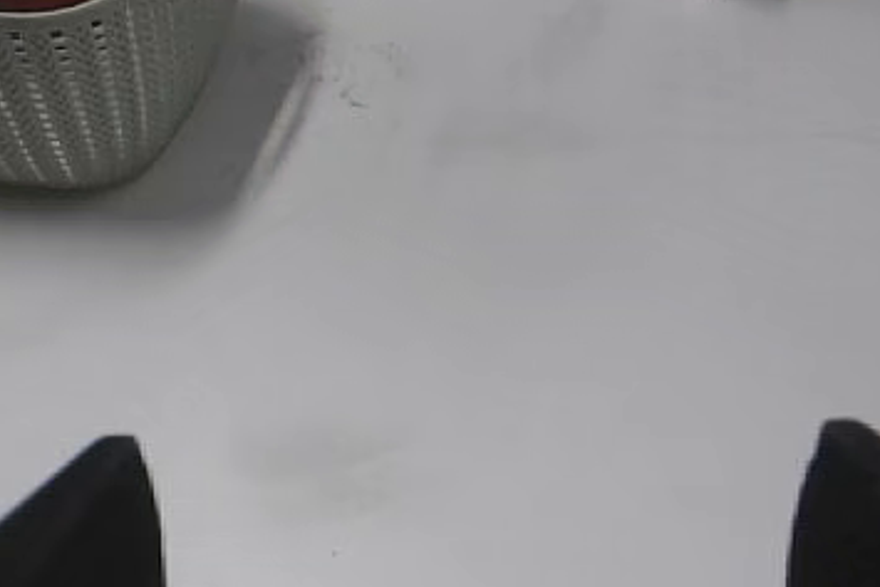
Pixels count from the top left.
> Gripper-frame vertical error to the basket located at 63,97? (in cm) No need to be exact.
down by 3 centimetres
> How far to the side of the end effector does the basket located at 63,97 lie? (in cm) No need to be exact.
left by 13 centimetres
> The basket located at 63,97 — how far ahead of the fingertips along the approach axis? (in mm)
272 millimetres
